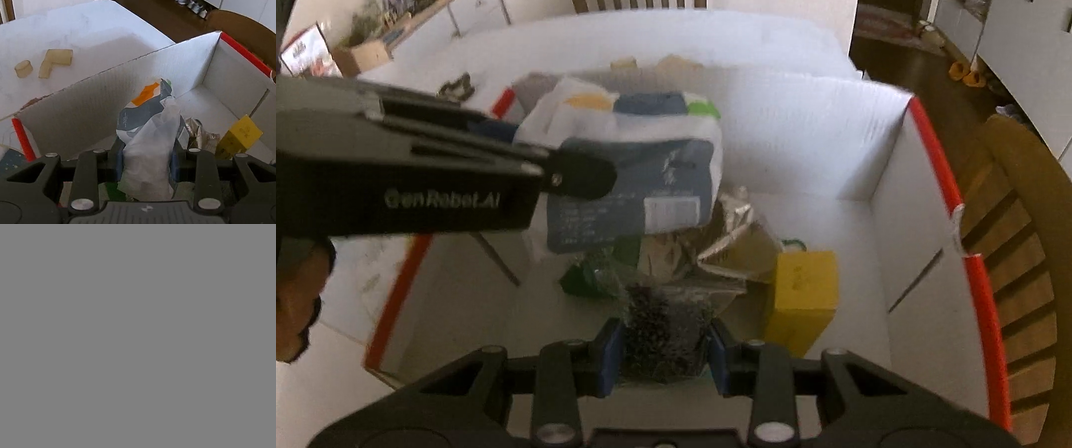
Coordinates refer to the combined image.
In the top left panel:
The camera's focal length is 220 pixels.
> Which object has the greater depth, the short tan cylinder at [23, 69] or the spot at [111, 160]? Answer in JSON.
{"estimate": "short tan cylinder at [23, 69]"}
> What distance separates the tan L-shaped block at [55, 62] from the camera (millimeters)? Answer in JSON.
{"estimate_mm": 356}
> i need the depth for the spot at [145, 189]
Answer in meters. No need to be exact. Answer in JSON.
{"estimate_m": 0.13}
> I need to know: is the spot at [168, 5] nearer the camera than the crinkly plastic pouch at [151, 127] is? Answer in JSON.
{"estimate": false}
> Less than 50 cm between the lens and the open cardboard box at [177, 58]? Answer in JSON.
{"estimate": true}
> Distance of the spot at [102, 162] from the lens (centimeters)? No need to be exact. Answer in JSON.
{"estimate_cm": 11}
